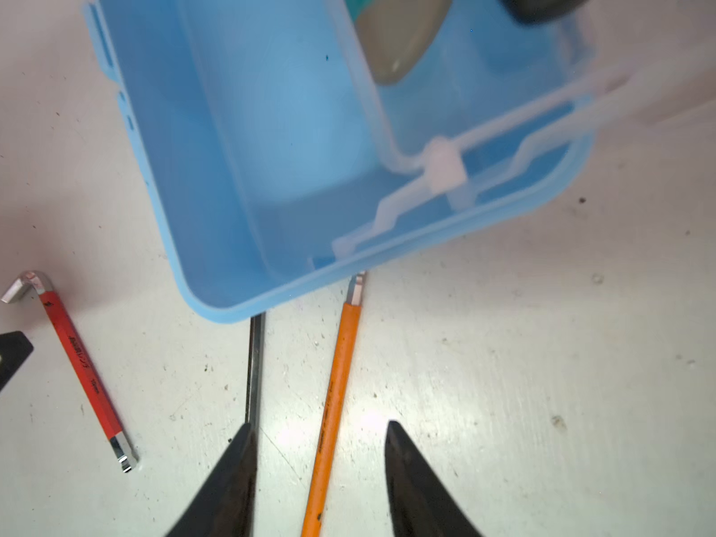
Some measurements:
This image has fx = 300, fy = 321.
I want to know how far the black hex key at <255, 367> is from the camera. Around 7.5 inches.
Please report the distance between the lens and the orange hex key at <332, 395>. 7.2 inches or so.
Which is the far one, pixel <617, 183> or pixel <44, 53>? Pixel <44, 53> is the farther one.
